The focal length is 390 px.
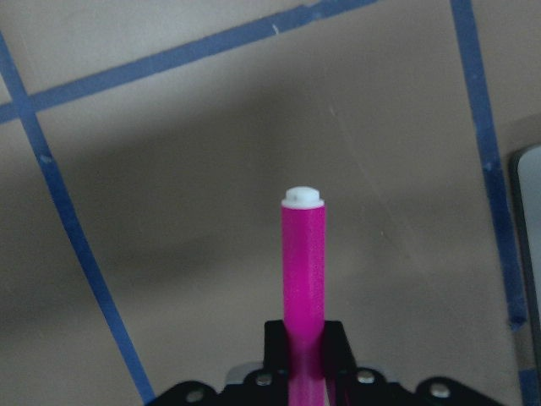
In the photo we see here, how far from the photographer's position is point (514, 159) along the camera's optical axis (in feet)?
0.69

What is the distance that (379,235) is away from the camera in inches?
8.90

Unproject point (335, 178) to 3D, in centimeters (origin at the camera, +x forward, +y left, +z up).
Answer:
(22.0, -3.5, 1.4)

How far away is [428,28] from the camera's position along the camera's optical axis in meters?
0.20

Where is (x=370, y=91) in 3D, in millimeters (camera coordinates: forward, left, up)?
(207, -52, 60)

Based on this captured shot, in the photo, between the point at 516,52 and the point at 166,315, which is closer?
the point at 516,52

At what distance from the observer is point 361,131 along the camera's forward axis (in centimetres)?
21.3

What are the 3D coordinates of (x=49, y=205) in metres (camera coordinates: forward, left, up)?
(0.235, 0.134, 0.000)

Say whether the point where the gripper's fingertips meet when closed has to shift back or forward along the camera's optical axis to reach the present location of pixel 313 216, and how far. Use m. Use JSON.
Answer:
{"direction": "back", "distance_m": 0.019}

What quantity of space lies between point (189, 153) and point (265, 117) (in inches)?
1.87

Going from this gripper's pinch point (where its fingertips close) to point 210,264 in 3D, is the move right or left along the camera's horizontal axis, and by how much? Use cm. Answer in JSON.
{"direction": "left", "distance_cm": 5.0}

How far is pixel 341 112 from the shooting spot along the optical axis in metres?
0.21

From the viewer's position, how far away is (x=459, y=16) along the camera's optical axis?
196 millimetres

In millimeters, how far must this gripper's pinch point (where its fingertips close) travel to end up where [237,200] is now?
95

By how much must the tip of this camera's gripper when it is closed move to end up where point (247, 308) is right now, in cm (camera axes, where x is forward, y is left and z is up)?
(8.3, 2.8, -0.7)

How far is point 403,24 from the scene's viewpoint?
19.9cm

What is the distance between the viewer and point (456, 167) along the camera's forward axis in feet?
0.70

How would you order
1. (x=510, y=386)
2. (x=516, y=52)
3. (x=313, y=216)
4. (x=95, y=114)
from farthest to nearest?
1. (x=510, y=386)
2. (x=95, y=114)
3. (x=516, y=52)
4. (x=313, y=216)

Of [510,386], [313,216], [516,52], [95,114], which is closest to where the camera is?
[313,216]

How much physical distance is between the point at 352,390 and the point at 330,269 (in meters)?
0.13

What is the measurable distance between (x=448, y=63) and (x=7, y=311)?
30.5 centimetres

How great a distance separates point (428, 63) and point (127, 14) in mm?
159

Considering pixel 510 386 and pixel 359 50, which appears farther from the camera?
pixel 510 386

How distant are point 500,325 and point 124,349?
0.23 m

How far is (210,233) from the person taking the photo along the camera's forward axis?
0.23 m

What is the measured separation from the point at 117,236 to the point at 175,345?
0.08m

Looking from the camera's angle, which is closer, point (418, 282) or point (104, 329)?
point (418, 282)
